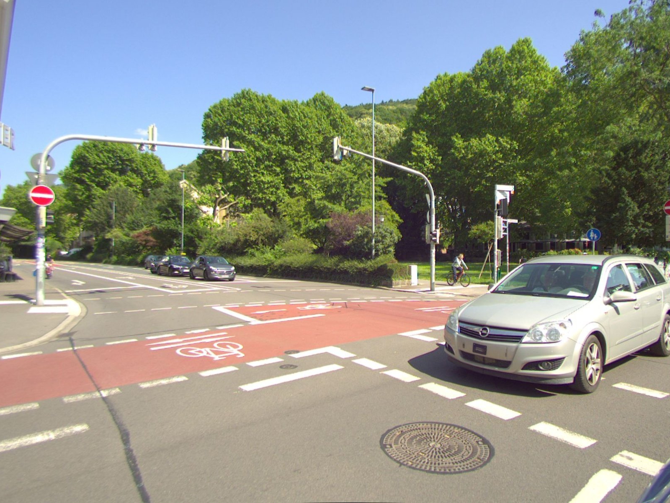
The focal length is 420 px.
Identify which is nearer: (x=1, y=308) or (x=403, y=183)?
(x=1, y=308)

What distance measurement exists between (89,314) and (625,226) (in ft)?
72.4

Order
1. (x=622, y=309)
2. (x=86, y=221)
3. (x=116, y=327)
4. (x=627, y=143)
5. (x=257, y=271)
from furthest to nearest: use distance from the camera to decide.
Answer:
(x=86, y=221)
(x=257, y=271)
(x=627, y=143)
(x=116, y=327)
(x=622, y=309)

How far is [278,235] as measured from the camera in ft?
112

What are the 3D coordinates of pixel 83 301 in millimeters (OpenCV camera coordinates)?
(-8539, 1623, 14548)

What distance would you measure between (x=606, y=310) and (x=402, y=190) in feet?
234

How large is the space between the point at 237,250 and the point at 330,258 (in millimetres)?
13103

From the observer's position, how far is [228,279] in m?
24.9

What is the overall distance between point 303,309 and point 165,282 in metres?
14.1

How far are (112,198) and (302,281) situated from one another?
6098 centimetres

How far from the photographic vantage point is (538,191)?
60.1m

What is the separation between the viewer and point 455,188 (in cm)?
6342

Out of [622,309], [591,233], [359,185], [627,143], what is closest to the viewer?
[622,309]

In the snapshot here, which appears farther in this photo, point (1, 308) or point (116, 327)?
point (1, 308)

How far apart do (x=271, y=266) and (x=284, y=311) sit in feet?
66.0

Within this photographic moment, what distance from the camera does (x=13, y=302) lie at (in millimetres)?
13311

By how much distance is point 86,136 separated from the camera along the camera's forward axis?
13.7m

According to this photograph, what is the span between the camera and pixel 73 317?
1064 cm

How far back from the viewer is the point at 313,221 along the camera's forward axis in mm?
39184

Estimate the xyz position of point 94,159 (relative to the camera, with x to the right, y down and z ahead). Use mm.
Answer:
(-44516, -16440, 79205)

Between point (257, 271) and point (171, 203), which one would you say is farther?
point (171, 203)

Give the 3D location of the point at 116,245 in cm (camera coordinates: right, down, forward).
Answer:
(-3258, -96, 6370)

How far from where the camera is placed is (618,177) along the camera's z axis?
20.6 metres
